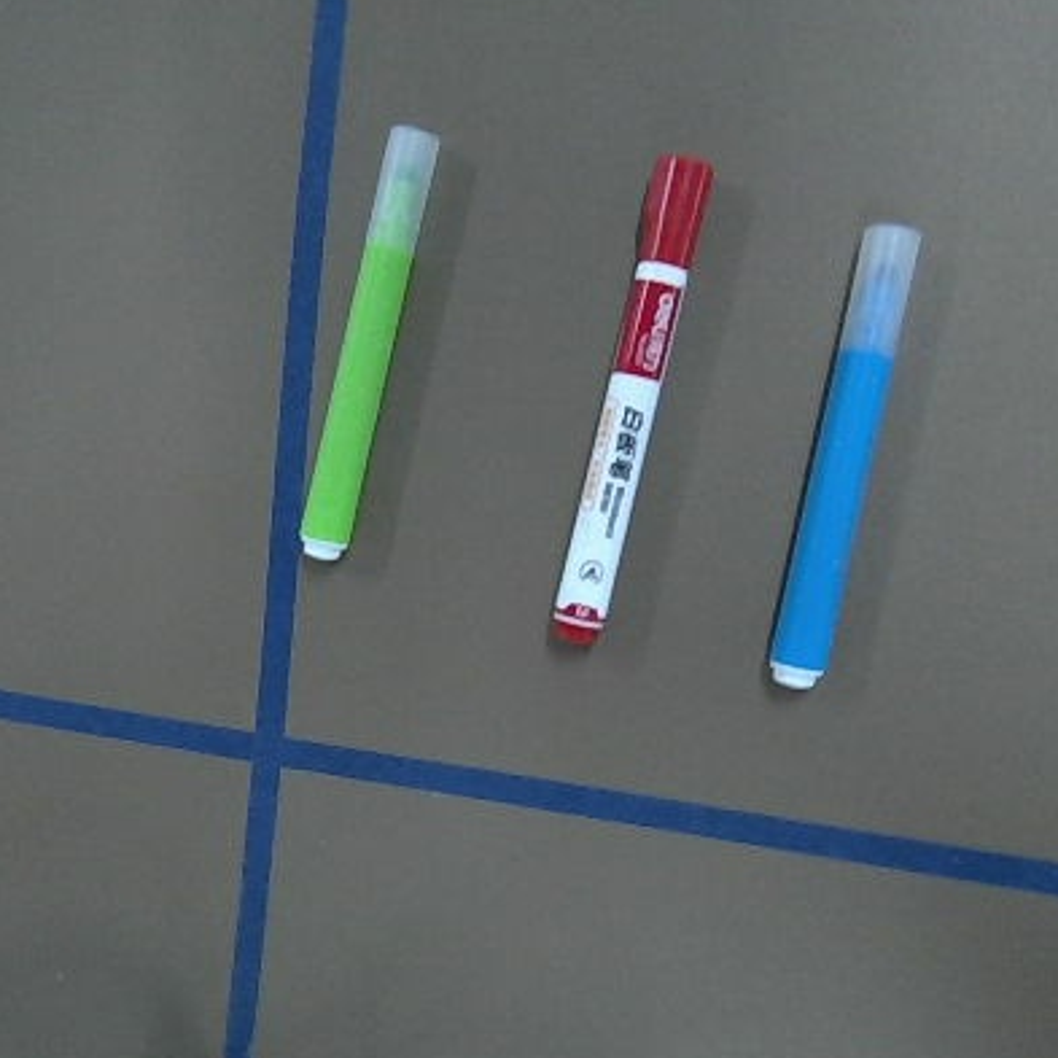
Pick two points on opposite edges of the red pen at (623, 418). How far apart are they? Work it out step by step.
Real size ≈ 12.8 cm
Endpoints: (570, 639), (686, 158)
Apparent size = sqrt((686 - 570)^2 + (639 - 158)^2) = 495 px
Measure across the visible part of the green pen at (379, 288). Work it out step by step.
Real size ≈ 12.1 cm
Endpoints: (319, 559), (416, 128)
Apparent size = sqrt((416 - 319)^2 + (559 - 128)^2) = 442 px
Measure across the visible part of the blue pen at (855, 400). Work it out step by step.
Real size ≈ 12.1 cm
Endpoints: (793, 687), (893, 227)
Apparent size = sqrt((893 - 793)^2 + (687 - 227)^2) = 471 px
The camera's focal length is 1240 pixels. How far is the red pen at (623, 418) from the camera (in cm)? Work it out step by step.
Distance from the camera = focal length * real size / apparent size = 1240 * 12.8 / 495 = 32.1 cm
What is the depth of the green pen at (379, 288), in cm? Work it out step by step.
Distance from the camera = focal length * real size / apparent size = 1240 * 12.1 / 442 = 33.9 cm
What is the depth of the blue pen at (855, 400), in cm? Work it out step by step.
Distance from the camera = focal length * real size / apparent size = 1240 * 12.1 / 471 = 31.9 cm
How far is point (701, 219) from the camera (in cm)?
32.3
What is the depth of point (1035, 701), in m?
0.330
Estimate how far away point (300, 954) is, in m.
0.385
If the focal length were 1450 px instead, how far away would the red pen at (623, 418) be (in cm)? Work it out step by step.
Distance from the camera = focal length * real size / apparent size = 1450 * 12.8 / 495 = 37.5 cm
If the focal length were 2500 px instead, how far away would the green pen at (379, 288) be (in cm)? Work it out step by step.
Distance from the camera = focal length * real size / apparent size = 2500 * 12.1 / 442 = 68.4 cm
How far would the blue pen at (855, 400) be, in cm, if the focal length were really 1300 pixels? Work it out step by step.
Distance from the camera = focal length * real size / apparent size = 1300 * 12.1 / 471 = 33.4 cm
